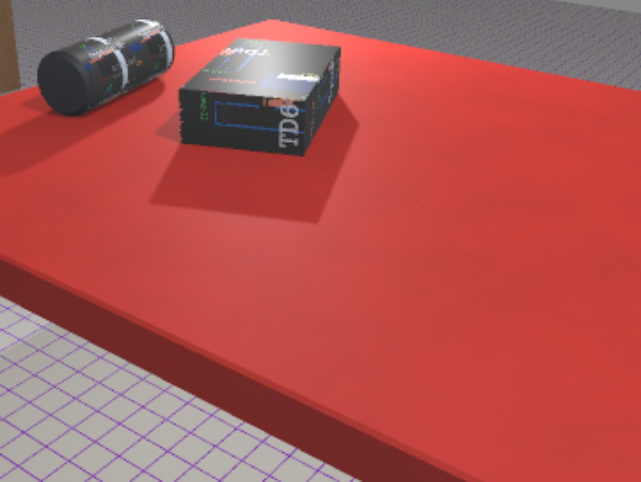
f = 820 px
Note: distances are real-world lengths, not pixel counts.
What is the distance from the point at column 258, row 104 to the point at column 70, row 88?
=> 16 cm
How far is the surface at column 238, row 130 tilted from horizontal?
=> 90 deg
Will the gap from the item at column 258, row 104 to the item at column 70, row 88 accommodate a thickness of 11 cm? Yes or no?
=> no
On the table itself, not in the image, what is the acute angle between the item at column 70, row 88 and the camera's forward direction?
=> 19 deg
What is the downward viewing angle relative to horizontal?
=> 28 deg
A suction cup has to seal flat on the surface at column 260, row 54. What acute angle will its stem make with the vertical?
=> 0 deg
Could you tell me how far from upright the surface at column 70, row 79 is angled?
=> 0 deg
